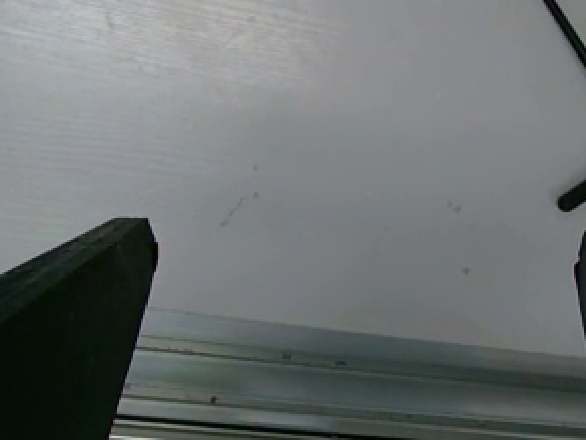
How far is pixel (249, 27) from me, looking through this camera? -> 44.8 cm
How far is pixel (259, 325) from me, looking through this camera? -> 48.1 cm
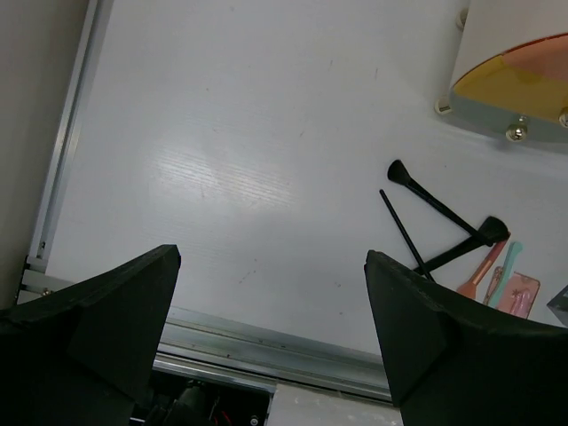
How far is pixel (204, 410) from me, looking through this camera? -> 42.3 cm
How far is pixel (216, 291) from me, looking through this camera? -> 47.7 cm
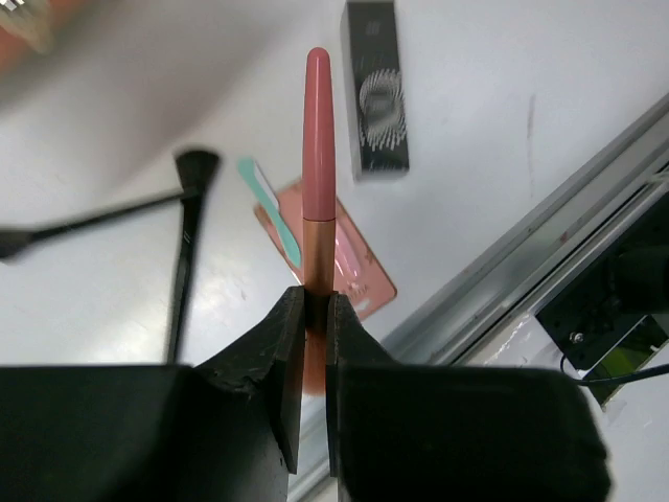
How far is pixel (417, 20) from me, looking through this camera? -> 37.7 cm
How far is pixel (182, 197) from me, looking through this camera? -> 34.2 cm
